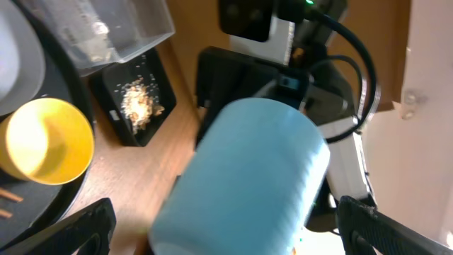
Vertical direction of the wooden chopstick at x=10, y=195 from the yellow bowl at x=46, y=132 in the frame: down
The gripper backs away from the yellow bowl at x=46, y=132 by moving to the right.
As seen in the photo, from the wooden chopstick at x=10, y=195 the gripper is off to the right.
